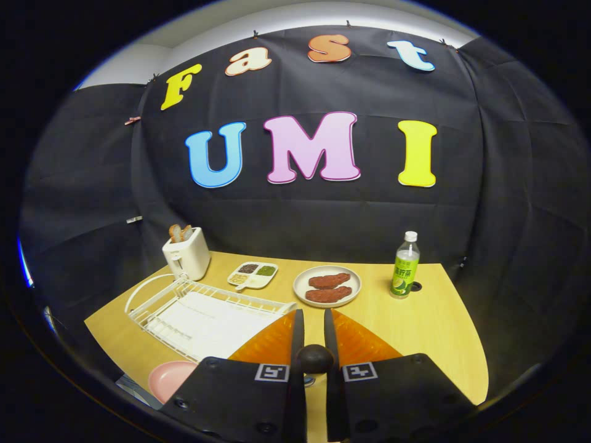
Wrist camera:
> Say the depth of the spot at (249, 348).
8.1 cm
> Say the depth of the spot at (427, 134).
58.0 cm
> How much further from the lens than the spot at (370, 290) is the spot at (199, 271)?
13.6 cm
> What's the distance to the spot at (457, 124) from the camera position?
52.6 cm
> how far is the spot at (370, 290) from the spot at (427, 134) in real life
68.3 cm
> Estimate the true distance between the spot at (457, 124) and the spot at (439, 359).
92.3 cm
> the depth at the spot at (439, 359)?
22.7 cm
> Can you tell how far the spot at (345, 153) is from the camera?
67.5 cm
